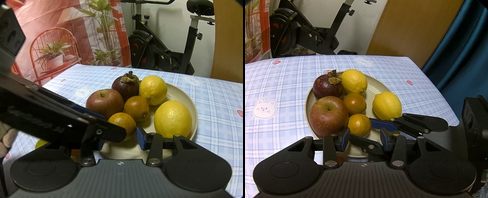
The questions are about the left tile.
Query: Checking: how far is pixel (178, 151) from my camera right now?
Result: Its depth is about 6.1 centimetres.
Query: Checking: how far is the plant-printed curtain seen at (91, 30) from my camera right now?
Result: Its depth is about 78.3 centimetres.
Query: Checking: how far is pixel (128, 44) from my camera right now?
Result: Its depth is about 102.0 centimetres.
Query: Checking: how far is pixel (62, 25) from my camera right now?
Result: Its depth is about 63.9 centimetres.
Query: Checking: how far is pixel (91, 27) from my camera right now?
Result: Its depth is about 77.1 centimetres.
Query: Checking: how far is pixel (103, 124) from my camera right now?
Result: Its depth is about 9.7 centimetres.
